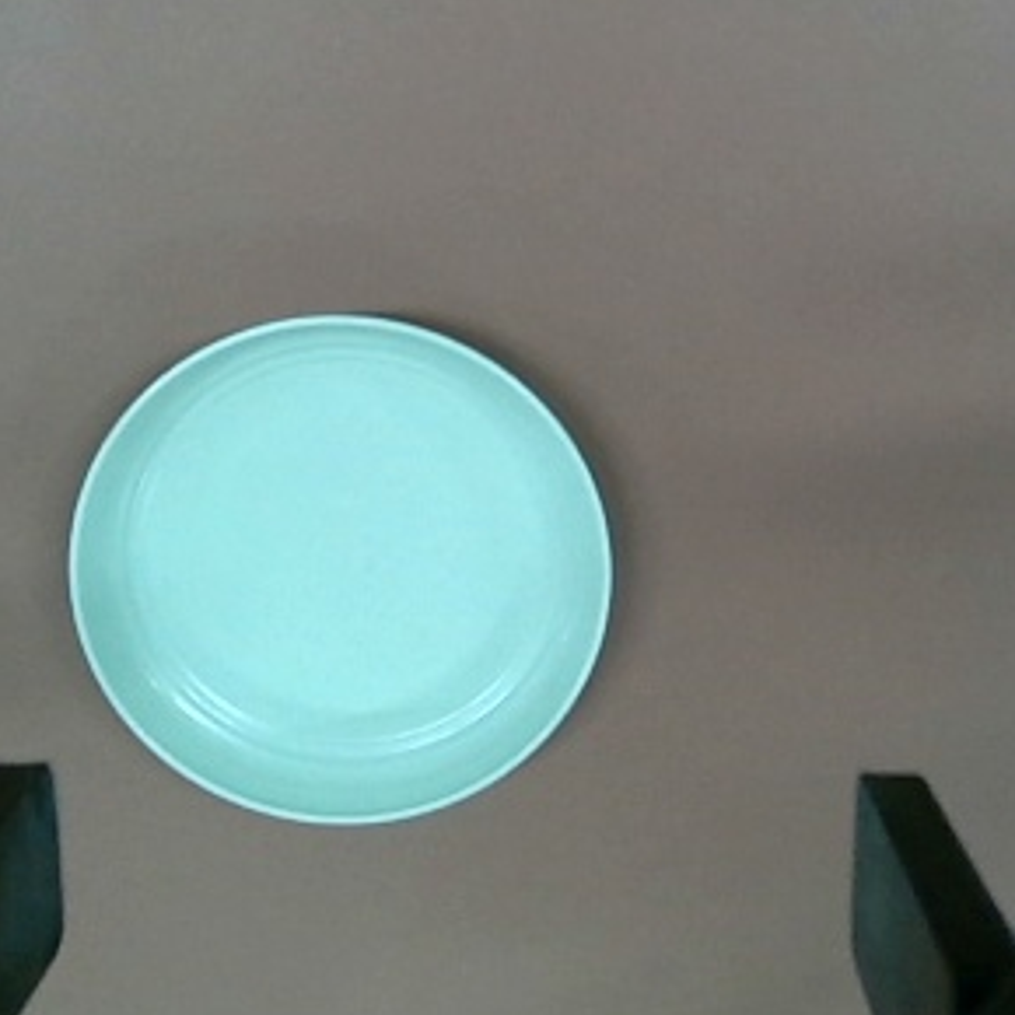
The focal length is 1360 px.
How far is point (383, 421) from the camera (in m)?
0.508
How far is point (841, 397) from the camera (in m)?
0.515
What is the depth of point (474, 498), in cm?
51.4
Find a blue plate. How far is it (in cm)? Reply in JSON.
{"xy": [344, 547], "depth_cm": 51.7}
